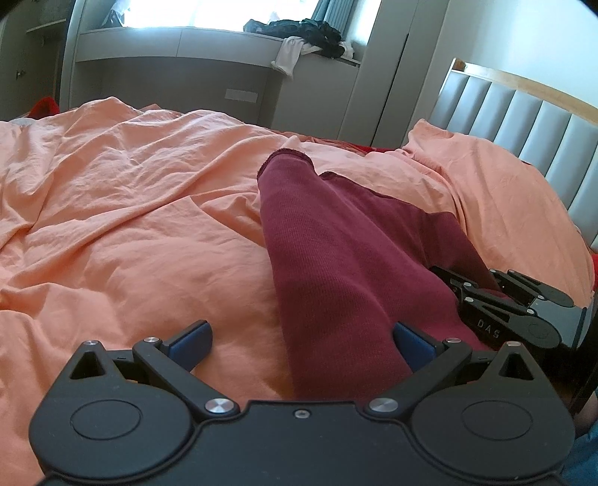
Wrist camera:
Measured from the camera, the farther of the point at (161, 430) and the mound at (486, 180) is the mound at (486, 180).
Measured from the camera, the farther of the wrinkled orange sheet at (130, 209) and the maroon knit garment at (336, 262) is the wrinkled orange sheet.
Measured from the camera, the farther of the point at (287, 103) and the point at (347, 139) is the point at (347, 139).
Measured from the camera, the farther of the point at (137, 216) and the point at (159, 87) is the point at (159, 87).
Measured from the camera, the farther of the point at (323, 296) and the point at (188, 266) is the point at (188, 266).
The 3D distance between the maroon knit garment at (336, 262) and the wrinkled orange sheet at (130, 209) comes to 22cm.
